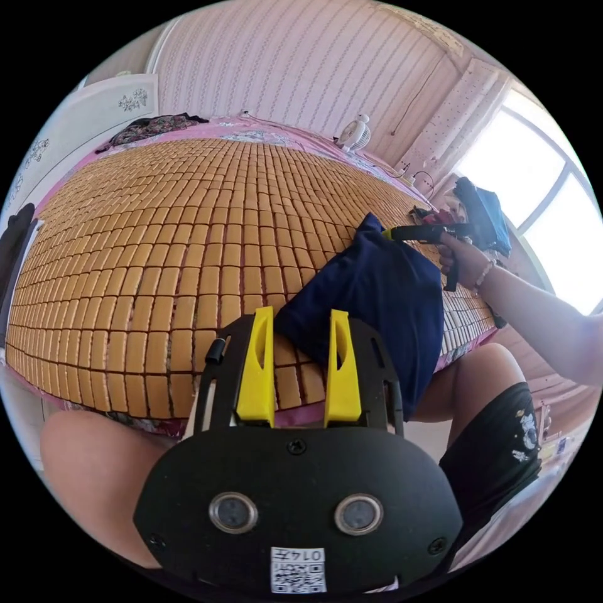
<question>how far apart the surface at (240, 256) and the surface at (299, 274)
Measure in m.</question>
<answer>0.084 metres</answer>
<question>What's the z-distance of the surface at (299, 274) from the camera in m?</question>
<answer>0.241 metres</answer>
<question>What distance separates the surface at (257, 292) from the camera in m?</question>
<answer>0.208 metres</answer>
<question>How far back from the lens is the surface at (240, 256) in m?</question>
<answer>0.226 metres</answer>
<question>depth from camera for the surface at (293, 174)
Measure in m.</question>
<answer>0.430 metres</answer>
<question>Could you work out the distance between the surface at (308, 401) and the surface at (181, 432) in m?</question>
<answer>0.135 metres</answer>
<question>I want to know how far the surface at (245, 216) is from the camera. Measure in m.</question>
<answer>0.268 metres</answer>
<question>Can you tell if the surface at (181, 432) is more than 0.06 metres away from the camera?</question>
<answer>yes</answer>
